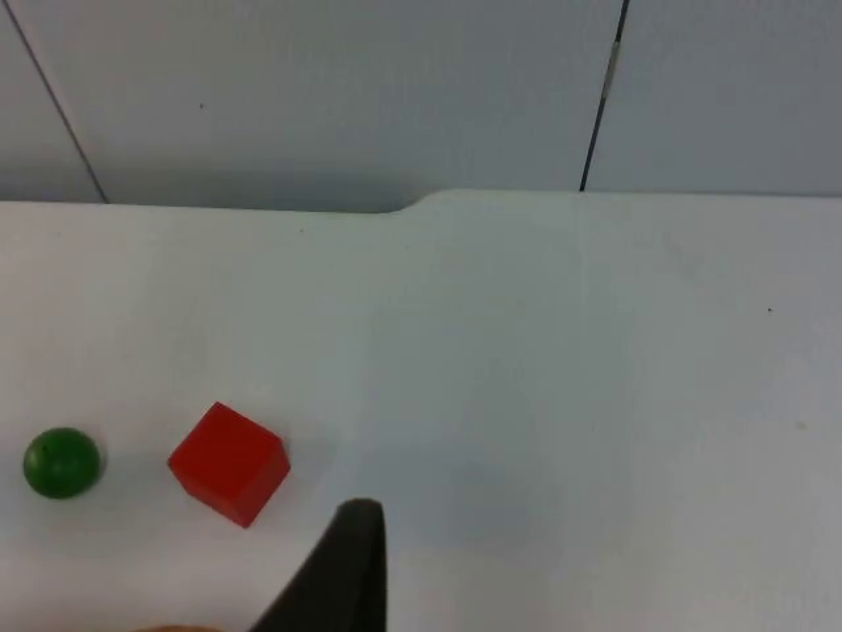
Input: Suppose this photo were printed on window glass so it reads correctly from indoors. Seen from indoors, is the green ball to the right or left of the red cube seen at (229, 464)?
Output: left
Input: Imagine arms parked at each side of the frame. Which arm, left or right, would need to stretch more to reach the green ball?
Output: right
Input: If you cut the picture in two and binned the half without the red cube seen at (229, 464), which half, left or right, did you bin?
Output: right
